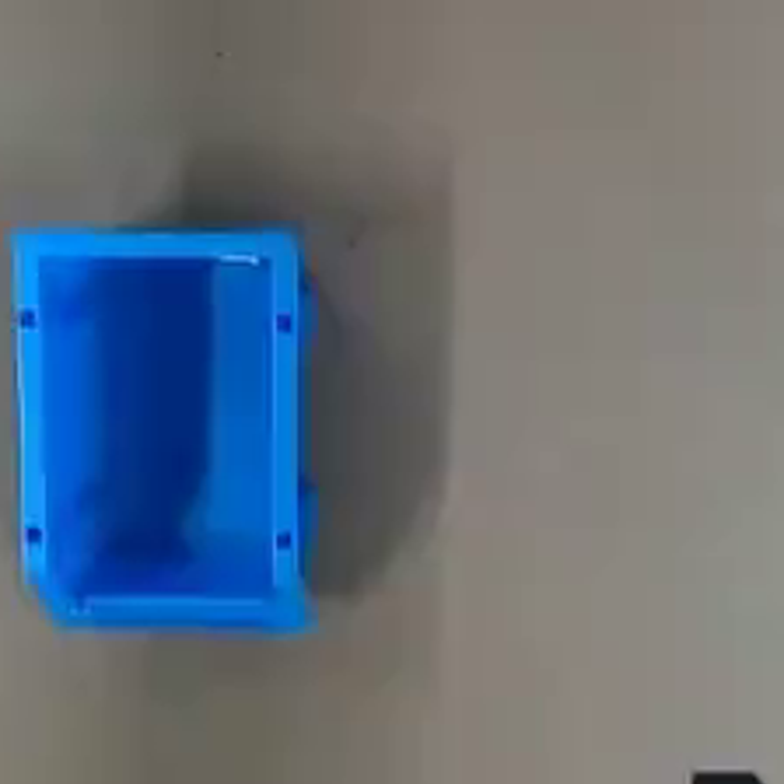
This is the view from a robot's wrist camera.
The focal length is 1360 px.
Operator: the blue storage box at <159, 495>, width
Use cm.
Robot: Approximately 11 centimeters.
